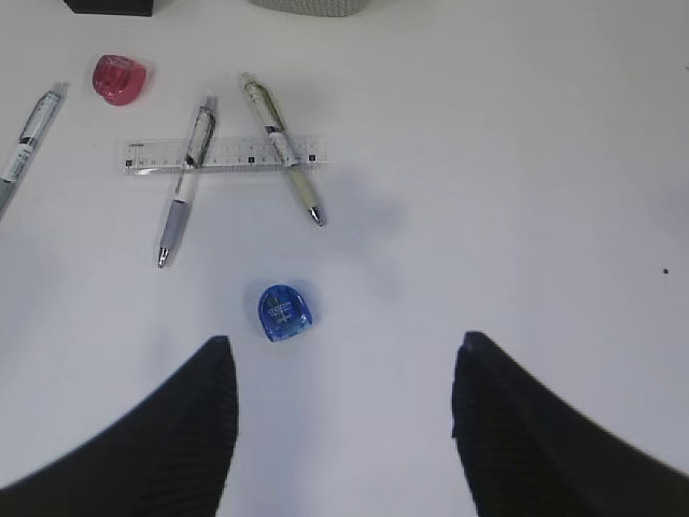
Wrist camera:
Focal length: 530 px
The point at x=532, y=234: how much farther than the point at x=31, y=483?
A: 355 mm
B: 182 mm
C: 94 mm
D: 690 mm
A

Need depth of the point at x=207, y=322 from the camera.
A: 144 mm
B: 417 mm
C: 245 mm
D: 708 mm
B

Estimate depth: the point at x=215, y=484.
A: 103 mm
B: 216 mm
A

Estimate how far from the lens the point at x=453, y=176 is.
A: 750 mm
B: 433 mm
B

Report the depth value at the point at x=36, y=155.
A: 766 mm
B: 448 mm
B

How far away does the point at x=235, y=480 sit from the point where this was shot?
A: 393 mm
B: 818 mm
A

